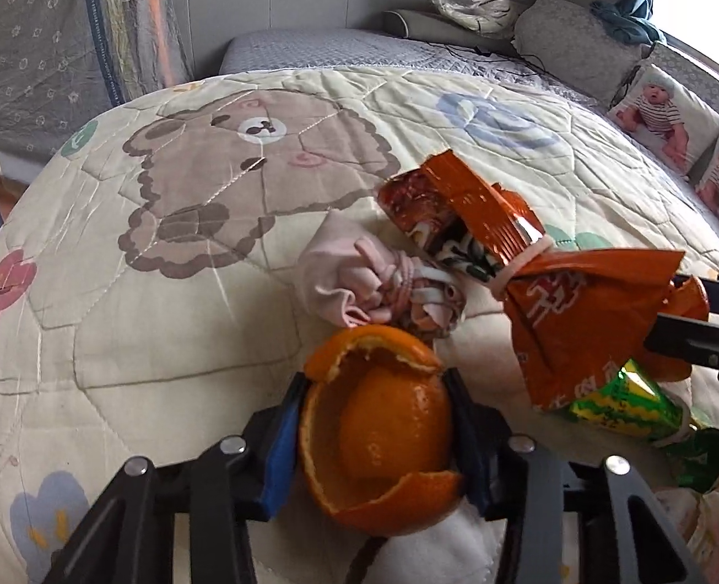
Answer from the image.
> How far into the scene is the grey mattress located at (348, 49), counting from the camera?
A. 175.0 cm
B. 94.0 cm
B
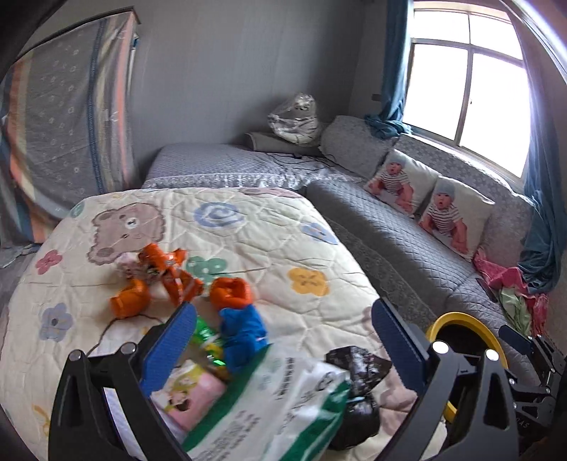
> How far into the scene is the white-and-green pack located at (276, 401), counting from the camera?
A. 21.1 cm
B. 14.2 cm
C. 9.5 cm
B
